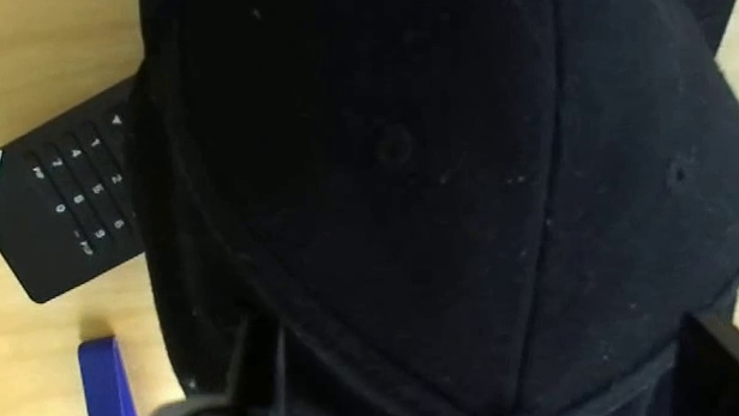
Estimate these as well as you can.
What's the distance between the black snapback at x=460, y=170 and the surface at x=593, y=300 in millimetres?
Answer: 41
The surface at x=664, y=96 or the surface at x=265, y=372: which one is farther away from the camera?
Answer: surface at x=664, y=96
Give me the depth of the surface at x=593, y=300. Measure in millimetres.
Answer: 195
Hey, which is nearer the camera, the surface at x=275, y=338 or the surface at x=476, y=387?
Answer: surface at x=275, y=338
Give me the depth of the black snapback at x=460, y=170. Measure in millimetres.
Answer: 190
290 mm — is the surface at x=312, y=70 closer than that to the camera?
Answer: Yes
